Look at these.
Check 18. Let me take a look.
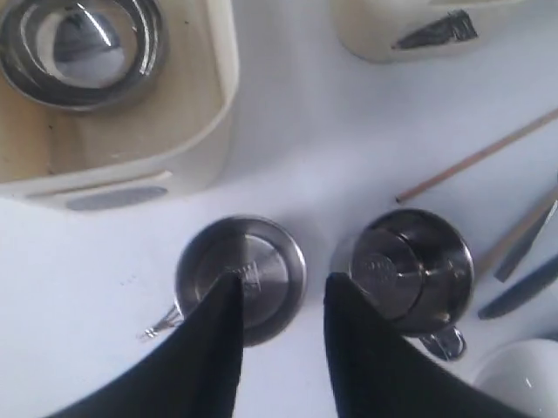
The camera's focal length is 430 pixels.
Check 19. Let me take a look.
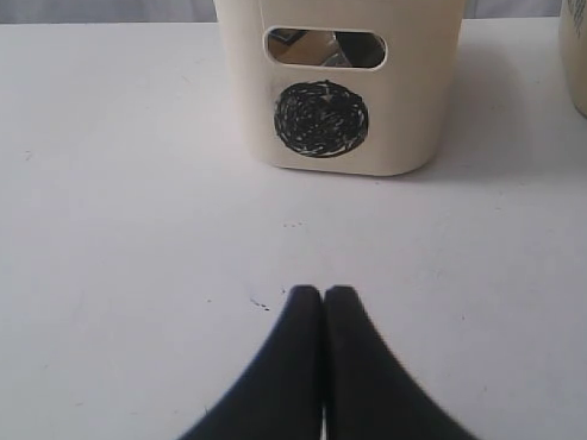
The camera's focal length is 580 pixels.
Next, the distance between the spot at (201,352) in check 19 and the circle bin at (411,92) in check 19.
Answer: 20.8 cm
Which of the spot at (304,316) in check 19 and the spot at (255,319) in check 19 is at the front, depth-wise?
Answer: The spot at (304,316) in check 19
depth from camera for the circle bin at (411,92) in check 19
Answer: 38.0 cm
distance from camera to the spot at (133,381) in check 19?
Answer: 30.7 cm
